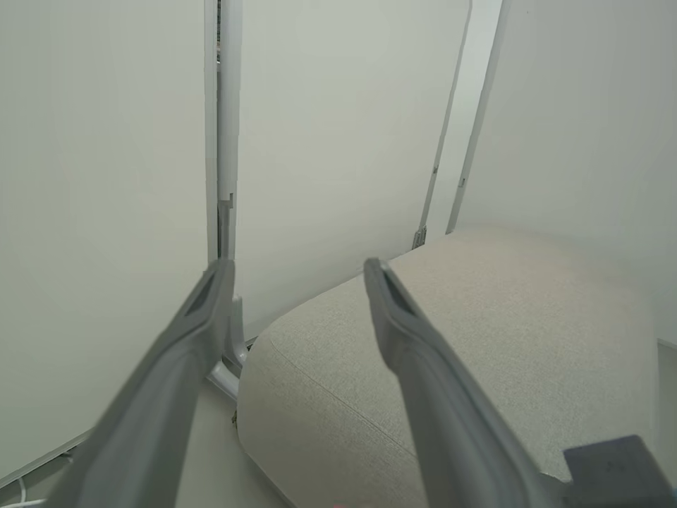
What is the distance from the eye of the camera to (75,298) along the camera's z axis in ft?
1.748

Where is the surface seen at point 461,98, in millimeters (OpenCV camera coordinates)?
(494, -627, 1397)

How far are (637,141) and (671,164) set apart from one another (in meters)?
0.120

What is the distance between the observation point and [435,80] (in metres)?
1.258

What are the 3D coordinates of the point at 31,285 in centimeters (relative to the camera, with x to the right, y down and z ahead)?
(-46.2, 4.8, 47.5)

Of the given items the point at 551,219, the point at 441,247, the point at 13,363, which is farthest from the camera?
the point at 551,219

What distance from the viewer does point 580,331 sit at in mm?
638

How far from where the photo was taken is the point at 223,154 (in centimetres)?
67.5

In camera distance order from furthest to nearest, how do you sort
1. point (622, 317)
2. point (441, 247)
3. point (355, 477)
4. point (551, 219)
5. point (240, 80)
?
point (551, 219) > point (441, 247) > point (622, 317) > point (240, 80) > point (355, 477)

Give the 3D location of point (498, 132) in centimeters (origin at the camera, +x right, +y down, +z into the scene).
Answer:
(61.7, -47.0, 135.8)

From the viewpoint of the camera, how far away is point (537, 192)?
1349 millimetres

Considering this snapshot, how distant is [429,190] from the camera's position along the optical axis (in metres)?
1.554

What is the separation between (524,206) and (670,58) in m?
0.601

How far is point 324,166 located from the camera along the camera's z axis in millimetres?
937

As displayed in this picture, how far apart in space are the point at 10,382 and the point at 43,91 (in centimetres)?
44.8

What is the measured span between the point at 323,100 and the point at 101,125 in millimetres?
517

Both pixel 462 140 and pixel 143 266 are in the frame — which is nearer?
pixel 143 266

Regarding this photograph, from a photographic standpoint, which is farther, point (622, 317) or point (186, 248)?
point (622, 317)

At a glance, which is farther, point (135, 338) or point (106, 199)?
point (135, 338)

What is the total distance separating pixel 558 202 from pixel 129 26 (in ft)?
4.665

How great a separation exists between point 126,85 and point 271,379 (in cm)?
50.5

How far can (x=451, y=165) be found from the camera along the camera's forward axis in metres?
1.510

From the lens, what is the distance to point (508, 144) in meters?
1.352
